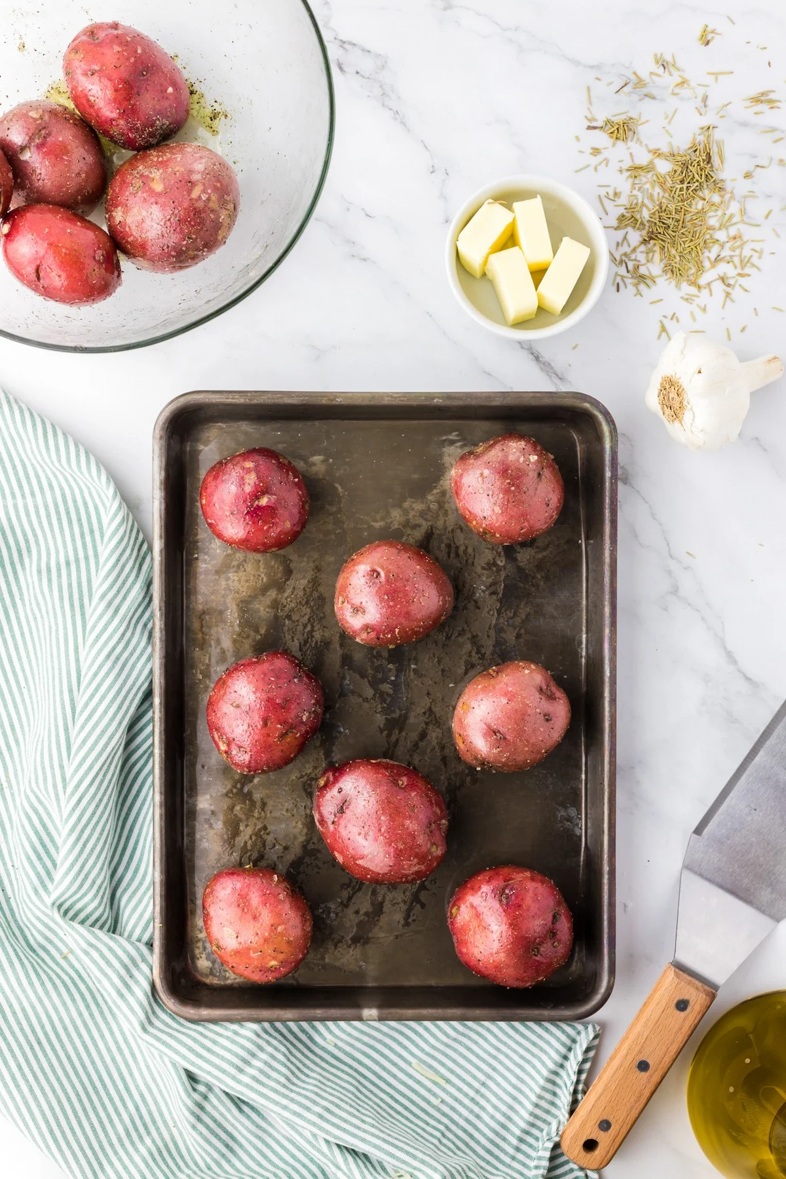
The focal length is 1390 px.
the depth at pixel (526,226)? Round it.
The camera is 29 in from pixel (526,226).
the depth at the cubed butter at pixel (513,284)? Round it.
The camera is 29 in from the cubed butter at pixel (513,284).
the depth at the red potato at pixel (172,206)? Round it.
The camera is 27 in from the red potato at pixel (172,206).
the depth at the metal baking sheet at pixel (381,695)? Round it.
The camera is 29 in from the metal baking sheet at pixel (381,695).
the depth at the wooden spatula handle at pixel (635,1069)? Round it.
The camera is 28 in from the wooden spatula handle at pixel (635,1069).
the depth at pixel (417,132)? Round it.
The camera is 30 in from pixel (417,132).
